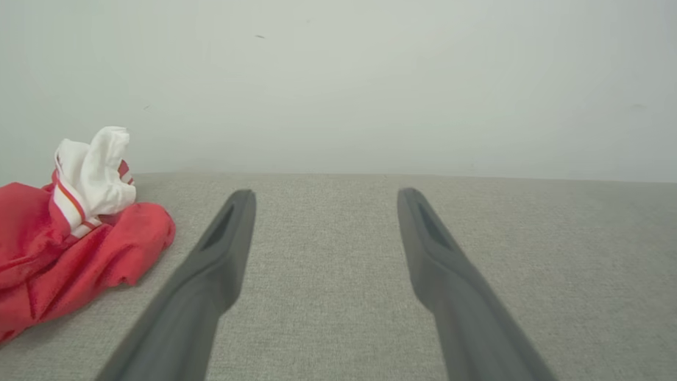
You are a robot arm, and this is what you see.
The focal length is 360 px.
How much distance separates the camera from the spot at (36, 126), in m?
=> about 0.634 metres
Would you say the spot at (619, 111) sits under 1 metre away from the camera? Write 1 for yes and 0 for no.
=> 1
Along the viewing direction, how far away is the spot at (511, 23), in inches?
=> about 21.6 inches
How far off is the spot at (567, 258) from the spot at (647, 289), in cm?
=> about 6.3 centimetres
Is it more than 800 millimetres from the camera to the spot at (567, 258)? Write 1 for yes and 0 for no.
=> 0
